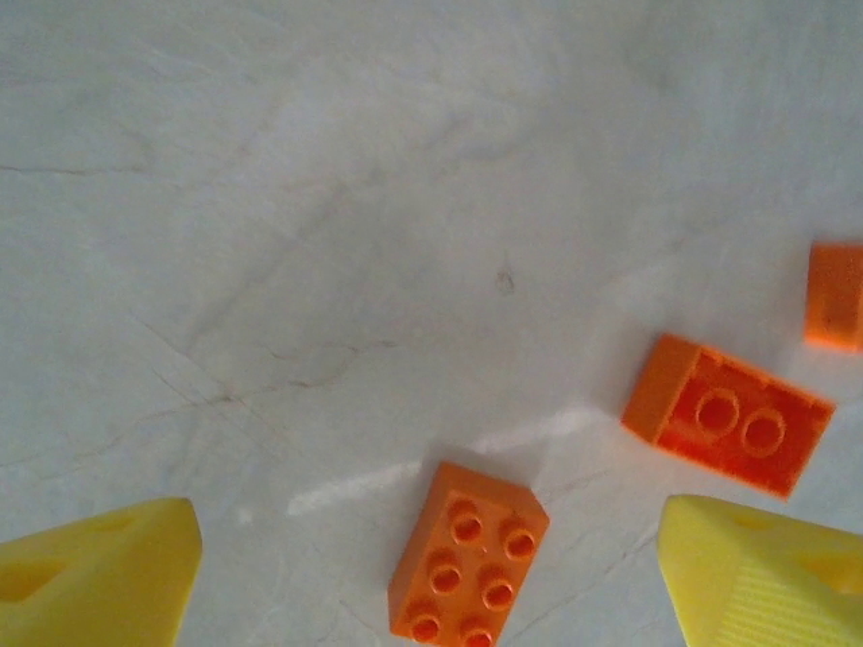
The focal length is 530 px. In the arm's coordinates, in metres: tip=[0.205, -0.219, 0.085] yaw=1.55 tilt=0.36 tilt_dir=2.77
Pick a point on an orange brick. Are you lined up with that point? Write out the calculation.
Orange brick: pixel (465, 566)
Spot straight below the gripper: (397, 415)
Gap right in the picture ≈ 0.018 m
Gap up in the picture ≈ -0.040 m
Picture right, in the arm's axes = (cos(yaw), sin(yaw)) = (cos(1.55), sin(1.55)) = (0.021, 1.000)
Picture up, in the arm's axes = (-sin(yaw), cos(yaw)) = (-1.000, 0.021)
Move = gap right × picture right + gap up × picture up = 0.018 × (0.021, 1.000) + (-0.040) × (-1.000, 0.021) = (0.040, 0.017) m
New position = tip + move = (0.205, -0.219) + (0.040, 0.017) = (0.245, -0.202) m
Distance to move = √(0.040² + 0.017²) = 0.043 m
Lined up (within 0.02 m)? 0.043 ≥ 0.02, so no
